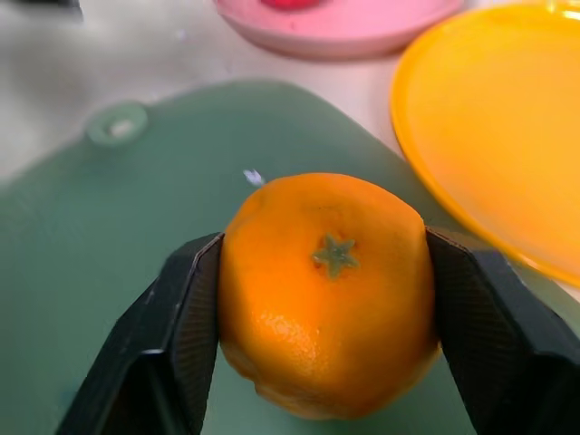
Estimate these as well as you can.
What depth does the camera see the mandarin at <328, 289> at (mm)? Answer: 75 mm
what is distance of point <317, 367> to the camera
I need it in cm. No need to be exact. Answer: 7 cm
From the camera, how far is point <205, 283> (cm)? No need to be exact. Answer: 8 cm
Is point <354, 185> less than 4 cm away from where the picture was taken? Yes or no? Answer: No
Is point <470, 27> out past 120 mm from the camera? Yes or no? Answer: Yes
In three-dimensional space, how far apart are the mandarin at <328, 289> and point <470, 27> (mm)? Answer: 230 mm
